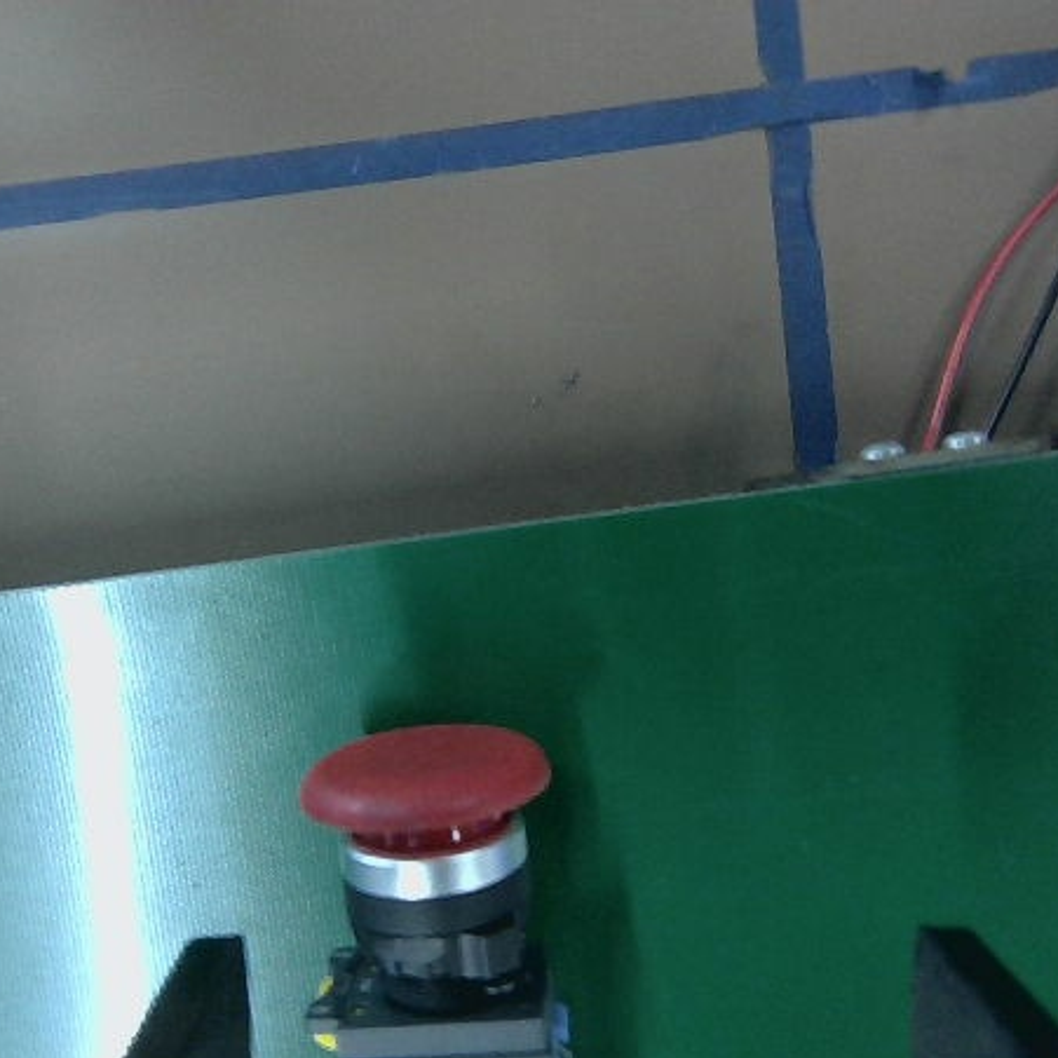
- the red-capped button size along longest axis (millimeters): 40
